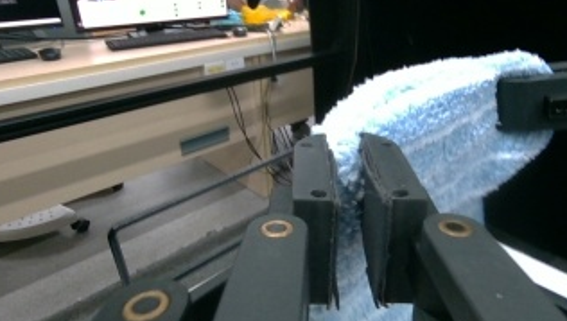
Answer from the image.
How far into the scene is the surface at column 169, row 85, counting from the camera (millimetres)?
1036
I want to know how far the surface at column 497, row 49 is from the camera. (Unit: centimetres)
116
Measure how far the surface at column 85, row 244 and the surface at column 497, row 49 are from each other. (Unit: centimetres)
166
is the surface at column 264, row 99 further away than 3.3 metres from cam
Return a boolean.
false
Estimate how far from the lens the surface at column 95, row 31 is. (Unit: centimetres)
147
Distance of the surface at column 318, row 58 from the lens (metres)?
1.32
